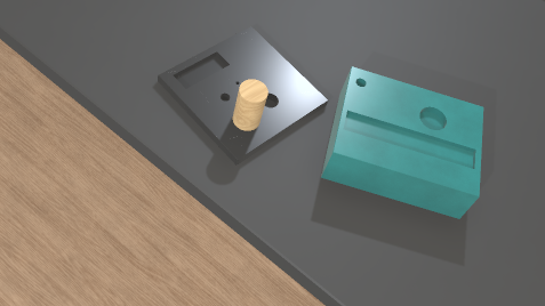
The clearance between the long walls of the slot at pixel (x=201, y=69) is 3 cm.
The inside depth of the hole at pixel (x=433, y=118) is 1 cm.
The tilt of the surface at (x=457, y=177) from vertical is 90 degrees.
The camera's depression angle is 56 degrees.
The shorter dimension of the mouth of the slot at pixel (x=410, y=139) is 3 cm.
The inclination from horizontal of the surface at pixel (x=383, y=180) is 90 degrees.
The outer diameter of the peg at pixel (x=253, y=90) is 3 cm.
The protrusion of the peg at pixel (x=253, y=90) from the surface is 6 cm.
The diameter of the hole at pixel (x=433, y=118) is 3 cm.
